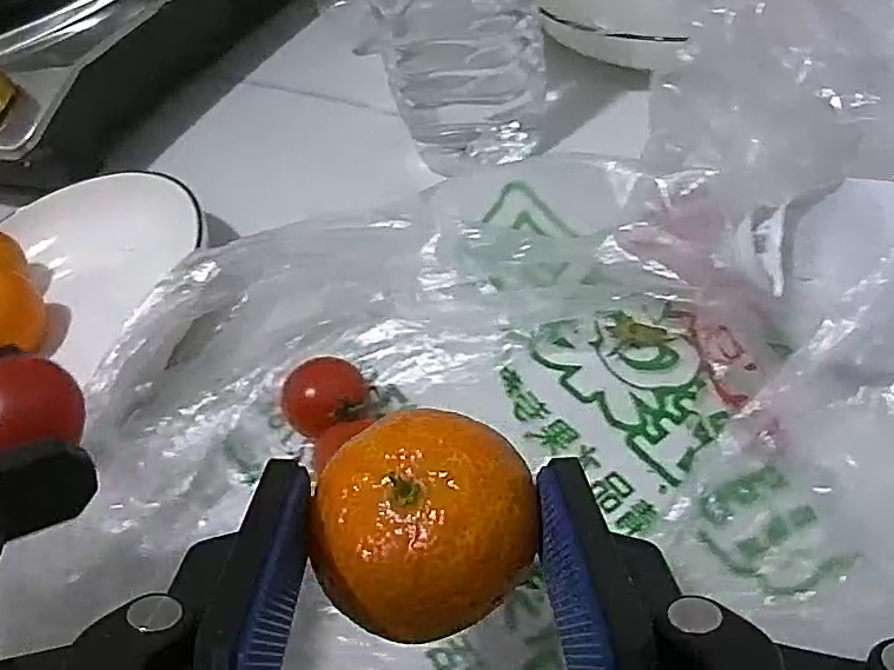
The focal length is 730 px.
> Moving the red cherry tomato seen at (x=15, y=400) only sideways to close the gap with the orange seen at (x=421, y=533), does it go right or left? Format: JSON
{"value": "right"}
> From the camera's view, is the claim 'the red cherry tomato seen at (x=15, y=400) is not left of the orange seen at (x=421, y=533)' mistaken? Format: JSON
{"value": "yes"}
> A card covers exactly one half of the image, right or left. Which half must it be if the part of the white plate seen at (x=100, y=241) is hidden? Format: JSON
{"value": "left"}
